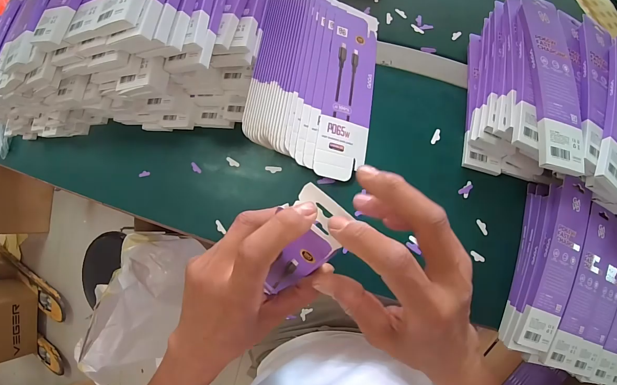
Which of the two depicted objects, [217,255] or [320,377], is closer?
[217,255]

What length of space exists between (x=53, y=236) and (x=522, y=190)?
2029 millimetres

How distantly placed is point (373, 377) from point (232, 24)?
0.452 meters

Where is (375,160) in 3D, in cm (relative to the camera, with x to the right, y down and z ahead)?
(8.5, -4.1, 39.7)

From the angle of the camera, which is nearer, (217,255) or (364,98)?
(217,255)

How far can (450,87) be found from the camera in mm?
396

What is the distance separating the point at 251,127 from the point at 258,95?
0.041m

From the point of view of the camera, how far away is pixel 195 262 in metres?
0.242

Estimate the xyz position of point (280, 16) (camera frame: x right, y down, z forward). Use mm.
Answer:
(-31, -237, 381)

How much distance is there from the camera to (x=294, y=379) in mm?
344

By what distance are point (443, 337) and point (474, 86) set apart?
0.324 meters

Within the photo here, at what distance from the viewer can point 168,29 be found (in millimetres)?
261

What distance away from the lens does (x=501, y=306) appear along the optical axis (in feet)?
1.123

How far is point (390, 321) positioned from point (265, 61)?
0.321 meters

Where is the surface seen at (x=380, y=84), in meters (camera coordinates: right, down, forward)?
(0.099, -0.146, 0.408)

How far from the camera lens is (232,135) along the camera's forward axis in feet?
1.432

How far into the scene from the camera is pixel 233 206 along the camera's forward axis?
0.419 metres

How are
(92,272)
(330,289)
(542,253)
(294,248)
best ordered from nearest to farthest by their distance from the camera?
(330,289), (294,248), (542,253), (92,272)

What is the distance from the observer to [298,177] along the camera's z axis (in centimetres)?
41.0

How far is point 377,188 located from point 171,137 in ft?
1.195

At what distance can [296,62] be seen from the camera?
377mm

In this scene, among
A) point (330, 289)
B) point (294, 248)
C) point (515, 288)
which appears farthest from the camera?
point (515, 288)
